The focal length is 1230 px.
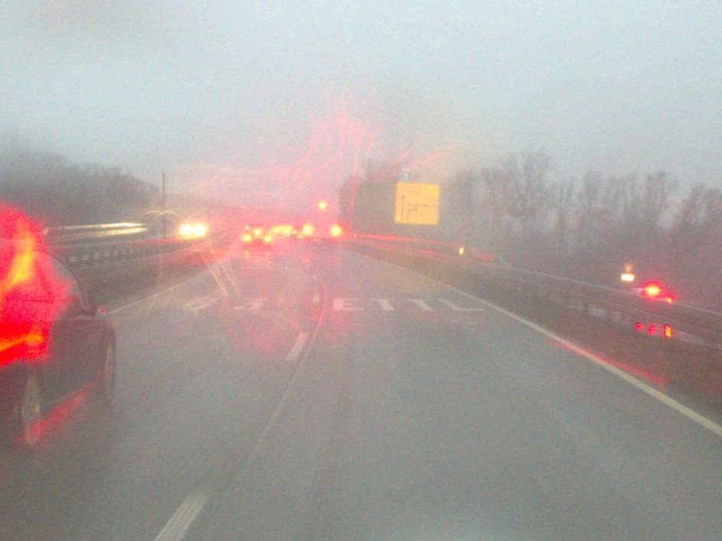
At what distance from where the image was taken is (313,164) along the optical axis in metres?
69.2

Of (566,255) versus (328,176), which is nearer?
(328,176)

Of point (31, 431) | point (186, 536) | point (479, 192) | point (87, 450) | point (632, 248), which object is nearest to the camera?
point (186, 536)

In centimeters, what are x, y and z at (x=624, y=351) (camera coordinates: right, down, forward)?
(331, 98, 1533)

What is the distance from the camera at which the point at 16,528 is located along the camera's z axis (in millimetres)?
6749

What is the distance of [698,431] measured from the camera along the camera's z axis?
9.88 metres

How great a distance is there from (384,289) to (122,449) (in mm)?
60655

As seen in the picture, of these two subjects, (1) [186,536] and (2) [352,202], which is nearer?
(1) [186,536]

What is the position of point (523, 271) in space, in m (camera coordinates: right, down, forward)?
(9.22, 0.05, 69.15)

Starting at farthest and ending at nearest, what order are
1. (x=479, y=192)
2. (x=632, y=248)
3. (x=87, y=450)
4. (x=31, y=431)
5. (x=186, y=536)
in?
(x=632, y=248)
(x=479, y=192)
(x=31, y=431)
(x=87, y=450)
(x=186, y=536)

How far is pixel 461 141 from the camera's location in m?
69.0

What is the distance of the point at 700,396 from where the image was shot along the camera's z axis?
11611mm

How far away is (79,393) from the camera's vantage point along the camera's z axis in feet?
32.2

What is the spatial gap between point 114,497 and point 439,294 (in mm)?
62352

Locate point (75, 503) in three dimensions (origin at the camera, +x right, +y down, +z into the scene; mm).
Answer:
(-1571, 1225, 6931)

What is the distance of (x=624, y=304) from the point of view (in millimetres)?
74574

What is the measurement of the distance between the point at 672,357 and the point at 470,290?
54634 mm

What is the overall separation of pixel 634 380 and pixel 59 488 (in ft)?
24.9

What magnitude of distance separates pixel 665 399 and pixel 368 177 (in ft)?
190

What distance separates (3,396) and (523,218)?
62953mm

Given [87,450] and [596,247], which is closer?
[87,450]

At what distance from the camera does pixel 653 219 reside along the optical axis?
7411 centimetres

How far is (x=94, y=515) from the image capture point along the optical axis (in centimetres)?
675
